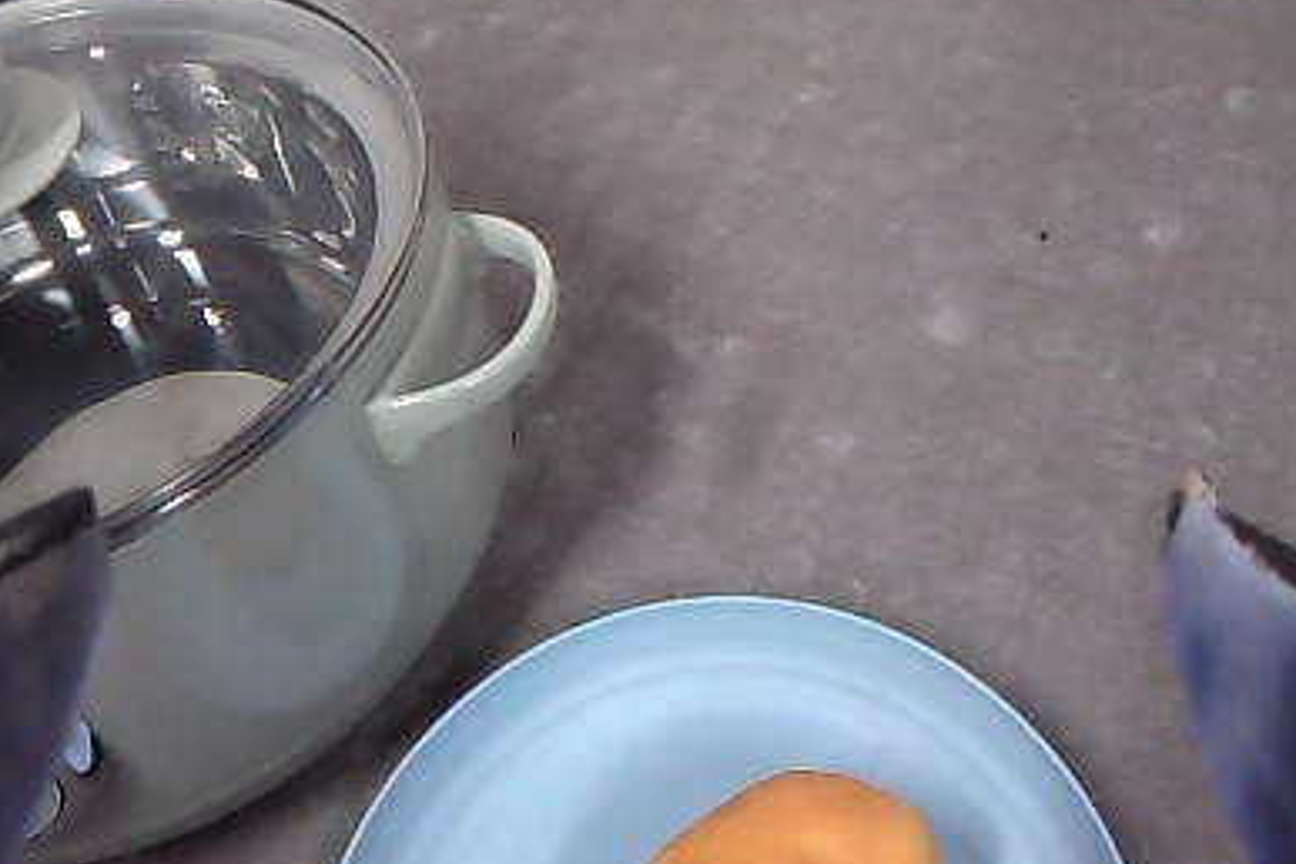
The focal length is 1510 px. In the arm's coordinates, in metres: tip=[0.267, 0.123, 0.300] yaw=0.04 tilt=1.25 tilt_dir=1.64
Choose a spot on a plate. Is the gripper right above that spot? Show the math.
Plate: at (510, 848)
Spot straight below the gripper: below the picture
Offset right in the picture ≈ -0.054 m
Offset up in the picture ≈ 0.120 m
Picture right, in the arm's axes = (cos(yaw), sin(yaw)) = (cos(0.04), sin(0.04)) = (0.999, 0.040)
Picture up, in the arm's axes = (-sin(yaw), cos(yaw)) = (-0.040, 0.999)
Move = offset right × picture right + offset up × picture up = -0.054 × (0.999, 0.040) + 0.120 × (-0.040, 0.999) = (-0.059, 0.118) m
Target = tip + move = (0.267, 0.123) + (-0.059, 0.118) = (0.208, 0.241) m
Distance to move = √((-0.059)² + 0.118²) = 0.132 m
Lined up (within 0.02 m)? 0.132 ≥ 0.02, so no
